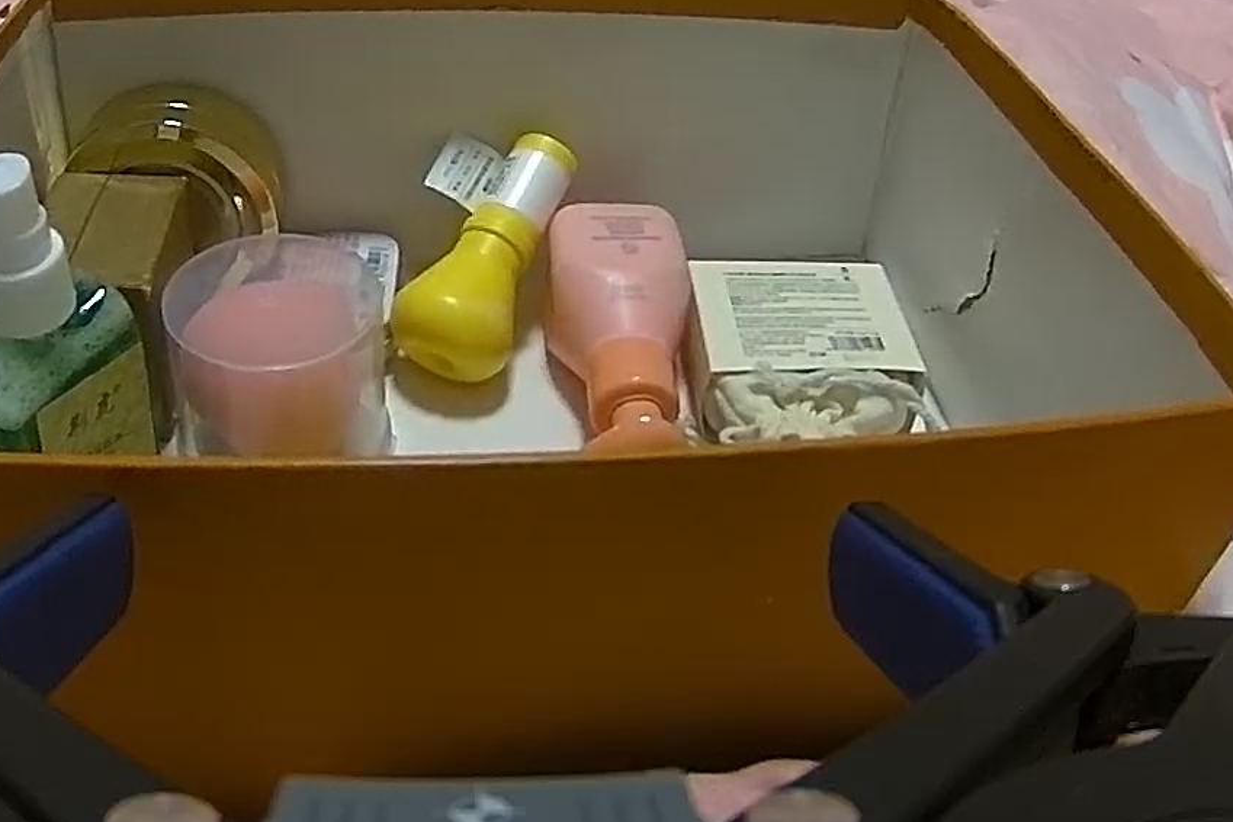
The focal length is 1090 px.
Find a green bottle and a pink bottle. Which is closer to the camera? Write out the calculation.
Green bottle: at (54, 369), depth ~ 23.5 cm
Pink bottle: at (619, 263), depth ~ 33.6 cm
Depths: 23.5 < 33.6
Closer to the camera: green bottle
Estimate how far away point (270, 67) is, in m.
0.349
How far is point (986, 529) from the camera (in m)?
0.179
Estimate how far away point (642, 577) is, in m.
0.175
